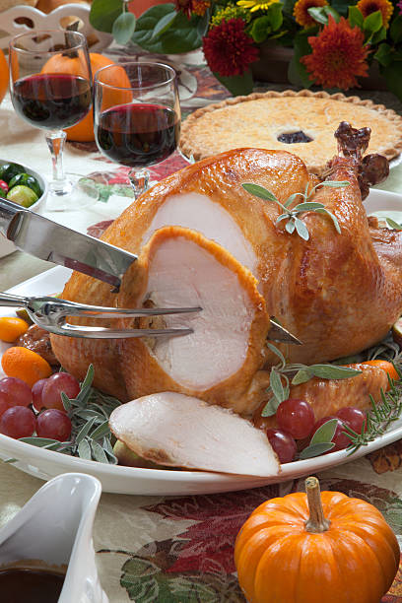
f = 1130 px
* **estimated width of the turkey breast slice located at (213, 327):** 11.2 cm
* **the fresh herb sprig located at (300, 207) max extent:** 7.6 cm
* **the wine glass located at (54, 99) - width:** 8.5 cm
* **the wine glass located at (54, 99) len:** 19.8 cm
